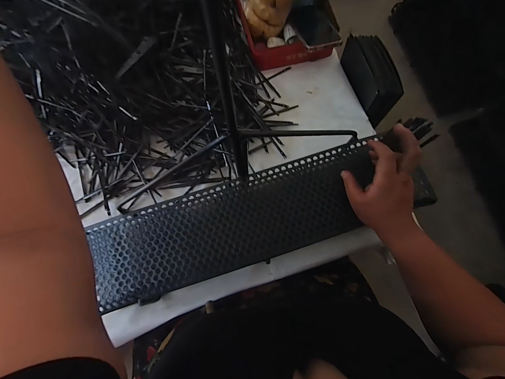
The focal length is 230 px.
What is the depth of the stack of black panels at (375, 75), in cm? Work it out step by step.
Edges: (349, 35), (388, 113)
Physical size: about 18.2 cm
Size in pixels = sqrt((388 - 349)^2 + (113 - 35)^2) = 87 px
Depth = focal length * physical size / size in pixels = 230 * 18.2 / 87 = 48.1 cm
